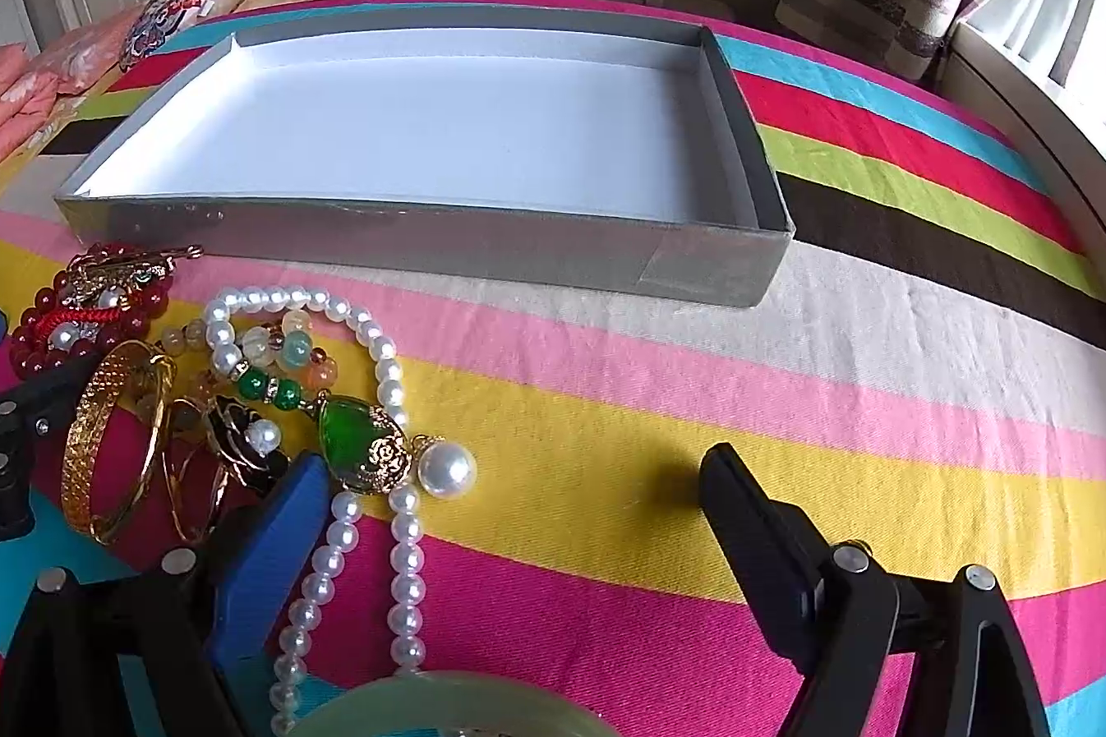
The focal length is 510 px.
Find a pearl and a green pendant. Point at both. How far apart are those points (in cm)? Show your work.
Pearl: at (447, 468), depth: about 11.1 cm
Green pendant: at (365, 449), depth: about 11.2 cm
Difference across the image: about 2.0 cm
Depth difference = 11.2 - 11.1 = 0.1 cm
Distance = sqrt(difference across the image^2 + depth difference^2) = sqrt(2.0^2 + 0.1^2) = 2.0 cm
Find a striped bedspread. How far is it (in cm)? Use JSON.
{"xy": [931, 383], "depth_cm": 13.0}
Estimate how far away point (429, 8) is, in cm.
24.6
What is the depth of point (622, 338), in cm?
14.4
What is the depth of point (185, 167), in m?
0.202
